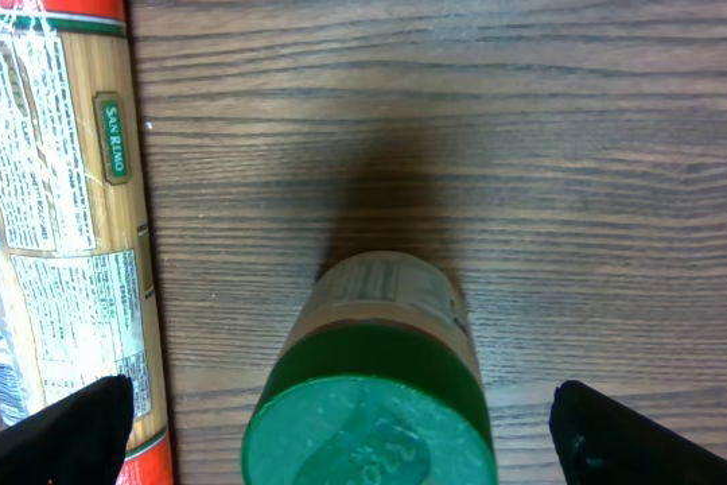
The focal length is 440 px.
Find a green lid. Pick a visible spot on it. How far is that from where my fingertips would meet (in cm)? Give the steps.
Where the fingertips would meet: at (344, 401), depth: about 9.5 cm
Green lid: at (370, 416), depth: about 9.8 cm
Forward = object depth - fingertip depth = 9.8 - 9.5 = 0.3 cm
Right of the fingertips: about 0.6 cm
Down from the fingertips: about 0.5 cm
Straight-line distance = sqrt(forward^2 + right^2 + down^2) = sqrt(0.3^2 + 0.6^2 + 0.5^2) = 0.8 cm
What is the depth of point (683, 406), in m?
0.18
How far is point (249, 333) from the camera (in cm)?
19.9
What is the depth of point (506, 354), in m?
0.18
